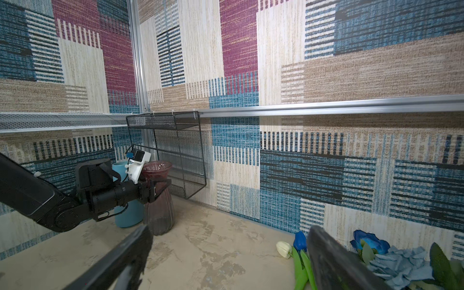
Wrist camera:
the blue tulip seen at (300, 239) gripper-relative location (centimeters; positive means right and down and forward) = [18.7, 31.0, 20.9]
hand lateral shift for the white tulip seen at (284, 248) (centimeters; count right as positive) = 15.0
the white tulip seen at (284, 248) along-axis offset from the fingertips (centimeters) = 20.9
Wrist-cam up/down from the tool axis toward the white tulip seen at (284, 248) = down
